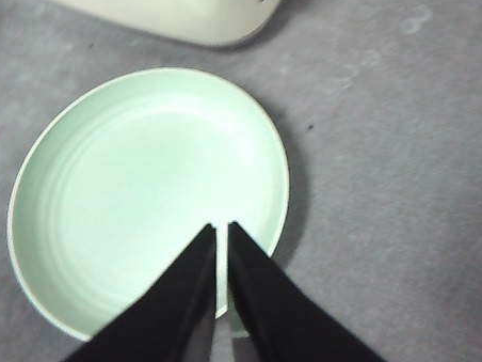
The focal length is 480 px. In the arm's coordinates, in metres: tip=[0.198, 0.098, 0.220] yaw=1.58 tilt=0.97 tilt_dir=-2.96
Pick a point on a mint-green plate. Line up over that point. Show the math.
Mint-green plate: pixel (148, 191)
Where the gripper would land: (302, 352)
Error right in the picture ≈ -0.100 m
Error up in the picture ≈ 0.108 m
Picture right, in the arm's axes = (cos(yaw), sin(yaw)) = (cos(1.58), sin(1.58)) = (-0.009, 1.000)
Picture up, in the arm's axes = (-sin(yaw), cos(yaw)) = (-1.000, -0.009)
Move = error right × picture right + error up × picture up = -0.100 × (-0.009, 1.000) + 0.108 × (-1.000, -0.009) = (-0.107, -0.101) m
Target = tip + move = (0.198, 0.098) + (-0.107, -0.101) = (0.091, -0.003) m
Distance to move = √((-0.107)² + (-0.101)²) = 0.147 m
Already lined up (within 0.02 m)? 0.147 ≥ 0.02, so no
